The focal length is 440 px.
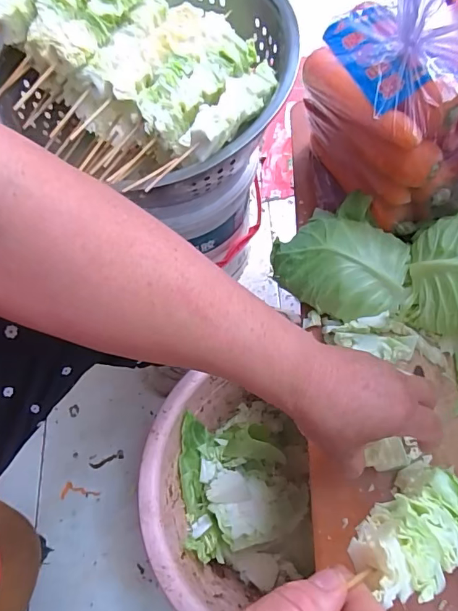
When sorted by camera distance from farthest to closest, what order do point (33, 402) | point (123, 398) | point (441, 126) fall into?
point (123, 398) → point (441, 126) → point (33, 402)

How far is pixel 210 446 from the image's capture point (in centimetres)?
58.2

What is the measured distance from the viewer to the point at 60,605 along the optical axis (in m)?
0.584

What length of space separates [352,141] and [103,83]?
272 mm

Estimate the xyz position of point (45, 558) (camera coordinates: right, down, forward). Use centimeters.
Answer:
(-25.7, 36.1, 61.1)

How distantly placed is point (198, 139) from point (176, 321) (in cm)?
26.4

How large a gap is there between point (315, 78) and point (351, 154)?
0.287ft

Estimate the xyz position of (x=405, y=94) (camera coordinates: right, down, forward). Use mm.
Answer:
(154, -178, 388)

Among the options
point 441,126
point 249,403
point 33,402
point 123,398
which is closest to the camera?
point 33,402

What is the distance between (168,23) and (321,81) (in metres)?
0.200

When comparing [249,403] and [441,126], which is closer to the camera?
[441,126]

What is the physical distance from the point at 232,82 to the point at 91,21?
6.18 inches

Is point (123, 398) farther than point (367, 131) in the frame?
Yes

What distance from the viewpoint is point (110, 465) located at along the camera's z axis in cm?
67.1

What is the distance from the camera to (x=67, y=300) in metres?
0.234

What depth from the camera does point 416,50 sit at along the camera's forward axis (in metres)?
0.393

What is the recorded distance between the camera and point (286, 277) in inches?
18.33

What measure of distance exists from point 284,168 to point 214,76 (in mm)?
437

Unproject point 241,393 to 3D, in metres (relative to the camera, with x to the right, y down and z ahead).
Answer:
(0.022, 0.133, 0.633)

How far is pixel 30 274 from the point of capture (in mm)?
229

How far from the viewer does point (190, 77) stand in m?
0.483

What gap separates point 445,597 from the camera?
0.322 meters
